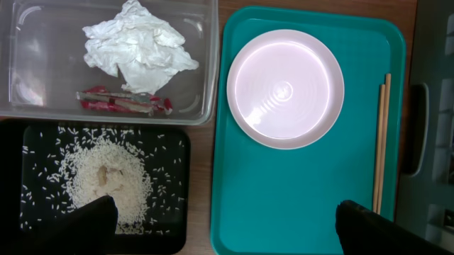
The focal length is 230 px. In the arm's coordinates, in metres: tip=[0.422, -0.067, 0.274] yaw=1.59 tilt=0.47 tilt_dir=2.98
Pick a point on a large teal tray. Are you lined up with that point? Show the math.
Large teal tray: pixel (281, 188)
Where the gripper would land: (210, 149)
Offset right in the picture ~ 0.118 m
Offset up in the picture ~ -0.065 m
Picture right, in the arm's axes = (cos(yaw), sin(yaw)) = (cos(1.59), sin(1.59)) = (-0.019, 1.000)
Picture up, in the arm's axes = (-sin(yaw), cos(yaw)) = (-1.000, -0.019)
Move = offset right * picture right + offset up * picture up = 0.118 * (-0.019, 1.000) + (-0.065) * (-1.000, -0.019) = (0.063, 0.119) m
Goal = tip + move = (0.422, -0.067) + (0.063, 0.119) = (0.485, 0.052) m
Distance to move = sqrt(0.063**2 + 0.119**2) = 0.135 m
Lined up (within 0.02 m)? 0.135 >= 0.02, so no
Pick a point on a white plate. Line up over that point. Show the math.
White plate: pixel (286, 78)
Where the gripper would land: (210, 149)
Offset right in the picture ~ 0.121 m
Offset up in the picture ~ 0.116 m
Picture right, in the arm's axes = (cos(yaw), sin(yaw)) = (cos(1.59), sin(1.59)) = (-0.019, 1.000)
Picture up, in the arm's axes = (-sin(yaw), cos(yaw)) = (-1.000, -0.019)
Move = offset right * picture right + offset up * picture up = 0.121 * (-0.019, 1.000) + 0.116 * (-1.000, -0.019) = (-0.118, 0.119) m
Goal = tip + move = (0.422, -0.067) + (-0.118, 0.119) = (0.304, 0.052) m
Distance to move = sqrt((-0.118)**2 + 0.119**2) = 0.168 m
Lined up before moving (within 0.02 m)? 0.168 >= 0.02, so no
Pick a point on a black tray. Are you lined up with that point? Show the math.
Black tray: pixel (24, 130)
Where the gripper would land: (210, 149)
Offset right in the picture ~ -0.284 m
Offset up in the picture ~ 0.025 m
Picture right, in the arm's axes = (cos(yaw), sin(yaw)) = (cos(1.59), sin(1.59)) = (-0.019, 1.000)
Picture up, in the arm's axes = (-sin(yaw), cos(yaw)) = (-1.000, -0.019)
Move = offset right * picture right + offset up * picture up = -0.284 * (-0.019, 1.000) + 0.025 * (-1.000, -0.019) = (-0.020, -0.284) m
Goal = tip + move = (0.422, -0.067) + (-0.020, -0.284) = (0.402, -0.351) m
Distance to move = sqrt((-0.020)**2 + (-0.284)**2) = 0.285 m
Lined up (within 0.02 m)? 0.285 >= 0.02, so no
